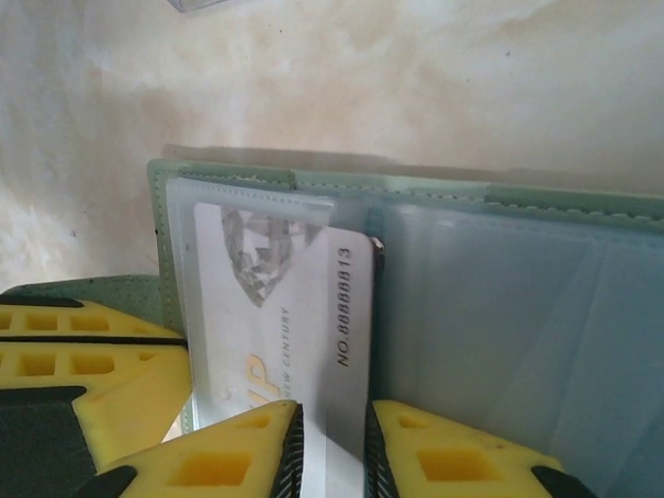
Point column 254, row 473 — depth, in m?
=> Estimated at 0.062 m.
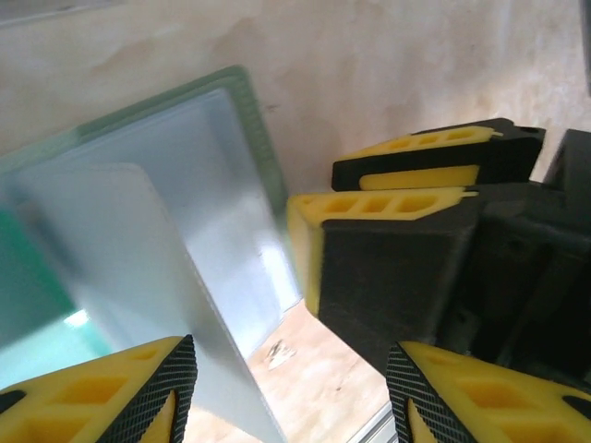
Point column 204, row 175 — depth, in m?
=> Estimated at 0.128 m.
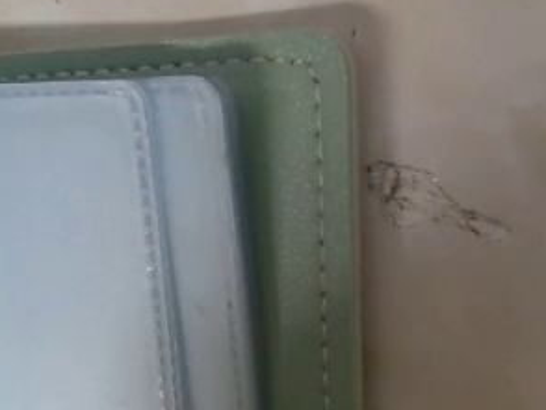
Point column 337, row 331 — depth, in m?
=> Estimated at 0.086 m.
